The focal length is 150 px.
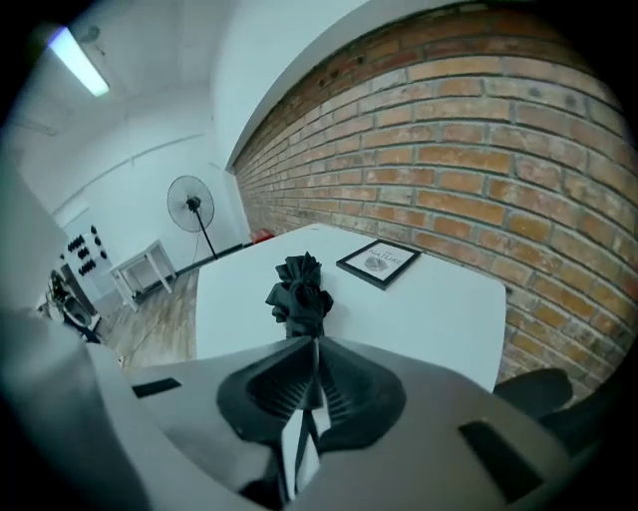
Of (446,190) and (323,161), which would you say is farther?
(323,161)

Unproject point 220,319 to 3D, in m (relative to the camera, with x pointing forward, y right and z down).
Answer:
(0.284, -0.216, 0.131)

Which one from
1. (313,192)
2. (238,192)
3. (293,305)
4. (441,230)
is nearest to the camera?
(293,305)

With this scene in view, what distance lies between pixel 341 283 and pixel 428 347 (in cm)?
21.1

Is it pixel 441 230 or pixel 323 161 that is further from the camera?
pixel 323 161

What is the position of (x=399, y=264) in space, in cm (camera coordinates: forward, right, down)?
(35.4, 20.0, 1.2)

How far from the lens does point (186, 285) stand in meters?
1.741

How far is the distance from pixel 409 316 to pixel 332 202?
0.544 meters

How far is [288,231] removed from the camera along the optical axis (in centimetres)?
113.3

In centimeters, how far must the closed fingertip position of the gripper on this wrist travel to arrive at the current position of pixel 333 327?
15.5

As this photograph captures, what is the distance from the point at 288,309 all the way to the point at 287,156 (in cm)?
87.3

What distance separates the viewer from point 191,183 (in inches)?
63.60

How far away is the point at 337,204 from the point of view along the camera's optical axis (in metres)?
0.616

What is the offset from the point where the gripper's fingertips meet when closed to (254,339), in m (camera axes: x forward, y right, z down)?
(0.133, -0.109, 0.089)

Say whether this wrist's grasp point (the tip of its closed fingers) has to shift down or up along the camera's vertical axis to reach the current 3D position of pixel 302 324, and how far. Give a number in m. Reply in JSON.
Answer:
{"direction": "down", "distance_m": 0.035}

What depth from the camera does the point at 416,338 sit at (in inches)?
7.81

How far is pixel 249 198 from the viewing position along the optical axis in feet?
5.718

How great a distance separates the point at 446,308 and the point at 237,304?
44.1cm

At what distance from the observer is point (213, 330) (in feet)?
0.849

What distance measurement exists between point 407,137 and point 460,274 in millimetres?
380

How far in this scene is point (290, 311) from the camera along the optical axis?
0.201m

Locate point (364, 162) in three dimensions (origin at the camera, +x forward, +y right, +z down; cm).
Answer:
(43.6, 14.7, -32.2)

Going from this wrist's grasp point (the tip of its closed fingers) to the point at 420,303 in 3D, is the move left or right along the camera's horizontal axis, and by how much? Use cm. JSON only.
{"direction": "right", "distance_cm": 20.0}

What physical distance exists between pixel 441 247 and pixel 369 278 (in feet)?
0.784

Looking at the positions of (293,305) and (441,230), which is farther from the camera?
(441,230)

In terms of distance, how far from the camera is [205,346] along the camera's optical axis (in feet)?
0.742

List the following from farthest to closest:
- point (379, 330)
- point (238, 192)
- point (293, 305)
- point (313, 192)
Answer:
point (238, 192)
point (313, 192)
point (379, 330)
point (293, 305)
